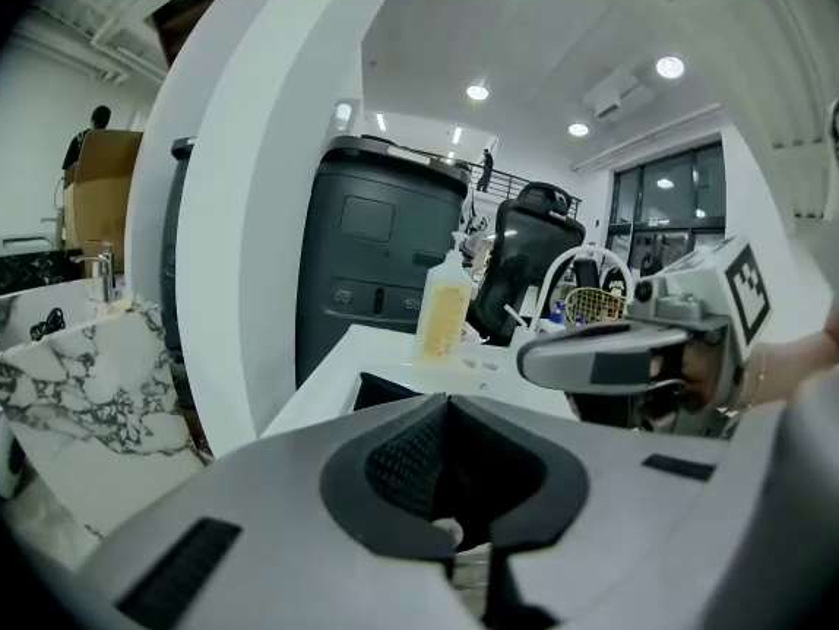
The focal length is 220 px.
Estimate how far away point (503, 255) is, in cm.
102.8
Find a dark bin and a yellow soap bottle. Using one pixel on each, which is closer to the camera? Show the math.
Dark bin: at (373, 250), depth: about 66.7 cm
Yellow soap bottle: at (445, 316), depth: about 47.2 cm
Depths: 47.2 < 66.7
Closer: yellow soap bottle
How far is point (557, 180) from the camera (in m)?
6.03
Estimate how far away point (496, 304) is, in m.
1.09
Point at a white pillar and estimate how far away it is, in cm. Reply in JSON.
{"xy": [257, 203], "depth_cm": 34.0}
